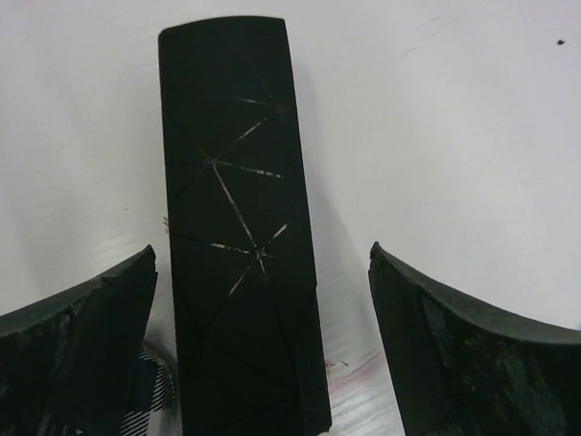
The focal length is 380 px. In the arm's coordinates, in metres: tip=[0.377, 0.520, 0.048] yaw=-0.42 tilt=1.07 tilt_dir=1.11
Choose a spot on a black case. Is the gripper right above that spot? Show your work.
Black case: at (236, 196)
Spot straight below the gripper: (261, 257)
Offset right in the image ≈ -0.009 m
Offset up in the image ≈ 0.021 m
Image right, in the arm's axes = (cos(yaw), sin(yaw)) = (cos(-0.42), sin(-0.42)) = (0.913, -0.408)
Image up, in the arm's axes = (-sin(yaw), cos(yaw)) = (0.408, 0.913)
Move = offset right × image right + offset up × image up = -0.009 × (0.913, -0.408) + 0.021 × (0.408, 0.913) = (0.000, 0.023) m
Target = tip + move = (0.377, 0.520) + (0.000, 0.023) = (0.377, 0.543) m
Length of the move = √(0.000² + 0.023²) = 0.023 m
Lined up (within 0.02 m)? 0.023 ≥ 0.02, so no
